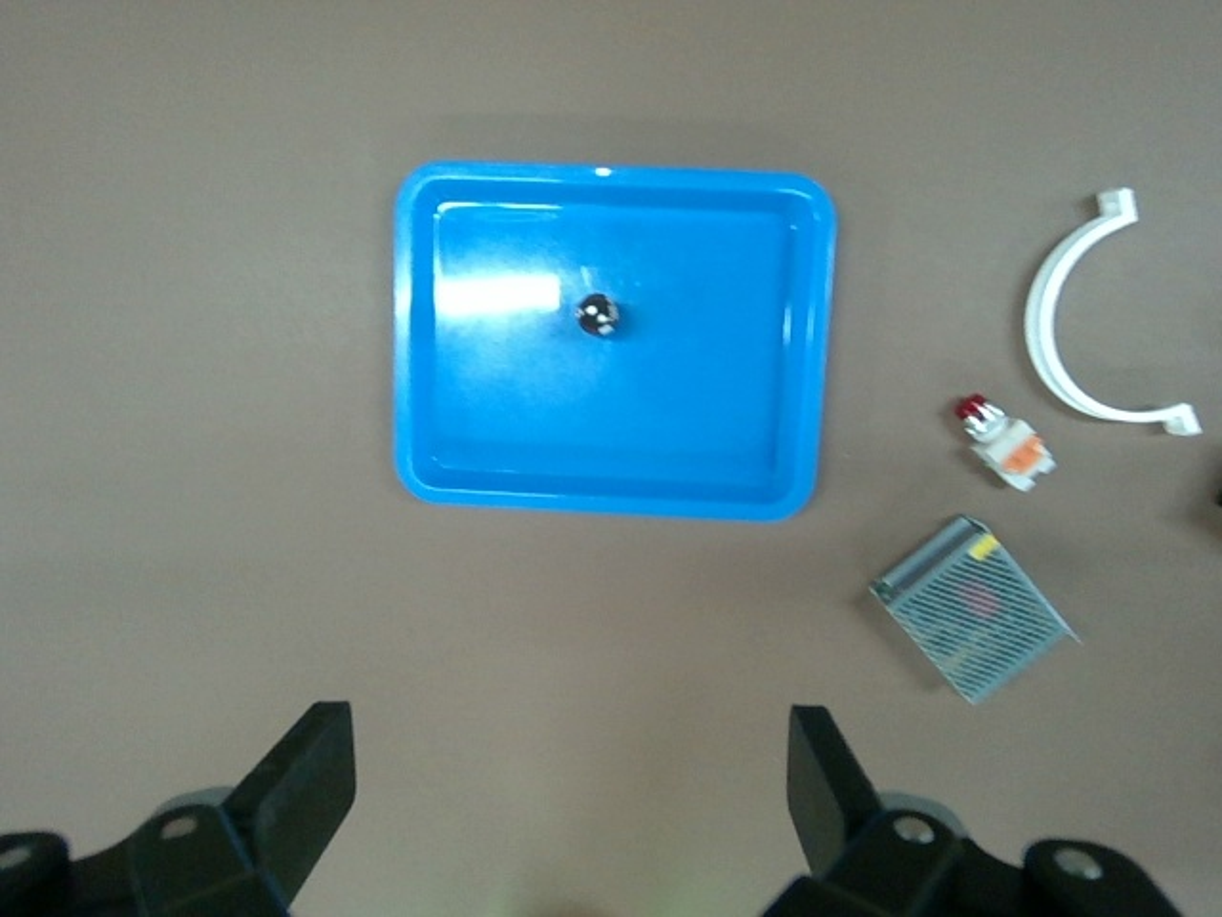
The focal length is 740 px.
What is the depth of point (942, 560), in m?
0.579
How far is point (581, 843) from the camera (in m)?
0.664
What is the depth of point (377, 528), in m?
0.627
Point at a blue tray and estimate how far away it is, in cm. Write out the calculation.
Location: (684, 411)
Endpoints: (396, 329), (825, 349)
Size in pixels = √((825 − 396)² + (349 − 329)²) = 429 px
True size ≈ 33.3 cm
Depth = focal length × true size / size in pixels = 740 × 33.3 / 429 = 57.4 cm
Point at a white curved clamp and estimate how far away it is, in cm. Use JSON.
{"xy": [1117, 205], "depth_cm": 55.0}
